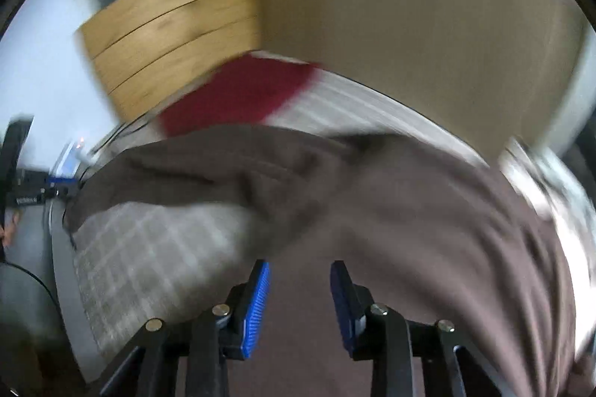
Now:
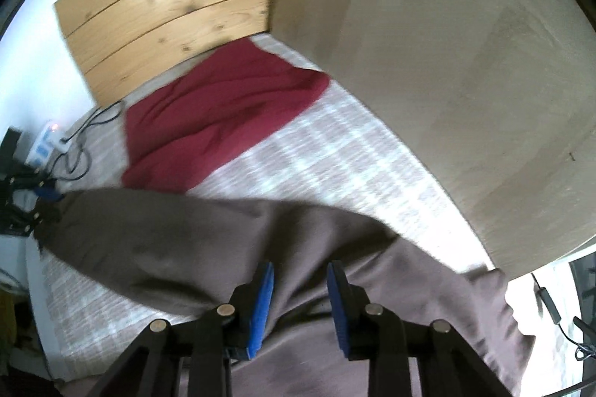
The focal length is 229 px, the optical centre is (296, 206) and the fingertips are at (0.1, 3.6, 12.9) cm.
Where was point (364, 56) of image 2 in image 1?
[341, 43]
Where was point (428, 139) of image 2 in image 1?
[406, 86]
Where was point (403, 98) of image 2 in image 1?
[379, 65]
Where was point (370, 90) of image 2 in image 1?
[353, 67]
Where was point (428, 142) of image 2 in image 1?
[407, 88]
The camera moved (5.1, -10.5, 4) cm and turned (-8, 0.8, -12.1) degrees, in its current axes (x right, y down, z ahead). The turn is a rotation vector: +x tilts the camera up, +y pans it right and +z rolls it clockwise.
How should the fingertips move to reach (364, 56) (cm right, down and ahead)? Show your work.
Same point in image 1: (341, 43)
Lens distortion: too large to triangulate
Estimated depth ≈ 22.7 cm
Right of the camera ≈ 8.4 cm
Down from the camera ≈ -18.6 cm
From the fingertips = (right, down, depth) - fingertips = (8.4, -18.6, 22.7) - (0.1, 3.6, 12.9) = (8.3, -22.2, 9.8) cm
If I closed now, would that point be between the fingertips? no
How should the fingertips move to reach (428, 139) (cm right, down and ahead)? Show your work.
Same point in image 1: (406, 86)
Lens distortion: too large to triangulate
Estimated depth ≈ 21.8 cm
Right of the camera ≈ 15.0 cm
Down from the camera ≈ -7.6 cm
From the fingertips = (right, down, depth) - fingertips = (15.0, -7.6, 21.8) - (0.1, 3.6, 12.9) = (14.9, -11.2, 8.9) cm
If I closed now, would that point be between the fingertips? no
